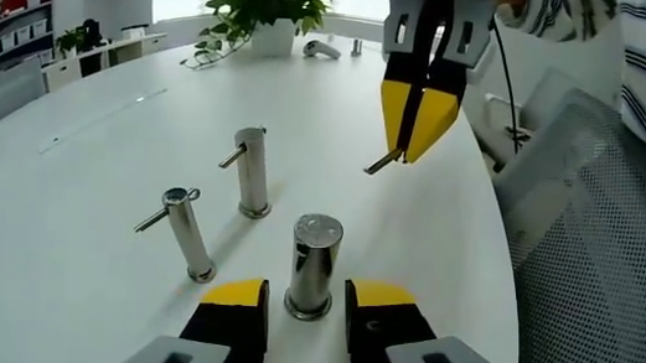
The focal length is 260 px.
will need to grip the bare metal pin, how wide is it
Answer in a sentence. The physical width of the bare metal pin comes out to 0.7 inches.
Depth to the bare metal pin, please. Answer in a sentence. The bare metal pin is at a depth of 4.0 inches.
